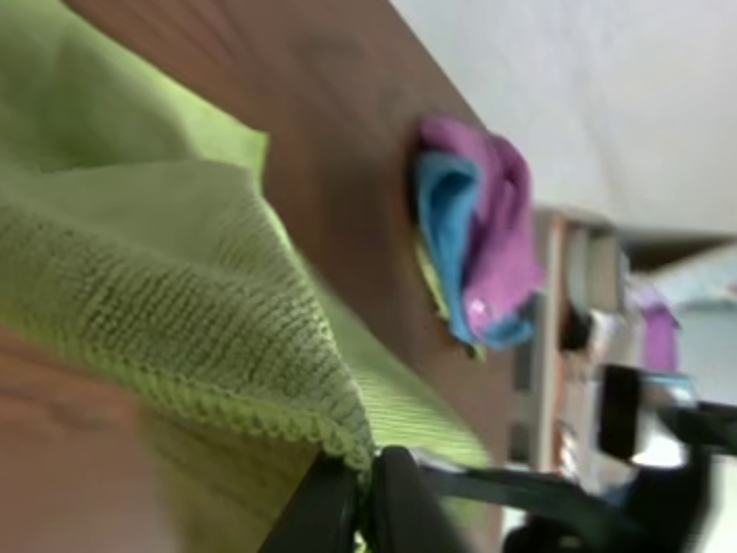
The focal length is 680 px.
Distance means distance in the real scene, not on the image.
Q: distance between the spot at pixel (63,99) and the spot at pixel (474,366)?
67.0 centimetres
Guess how far the spot at pixel (395,305) is from the lens.
61.9 centimetres
Find out if the spot at pixel (474,366) is farther than 60 centimetres from the camera
Yes
Quick one: depth of the spot at pixel (63,99)?
27.2 centimetres
Compute the depth of the spot at pixel (389,103) in camera coordinates.
59.4 centimetres
Roughly how far is the spot at pixel (395,305) from the spot at pixel (328,220) in the actual scene?
14.7 centimetres
which one is more distant the spot at pixel (328,220) or the spot at pixel (516,130)
The spot at pixel (516,130)
Range to the spot at pixel (642,376)?
29.9 centimetres
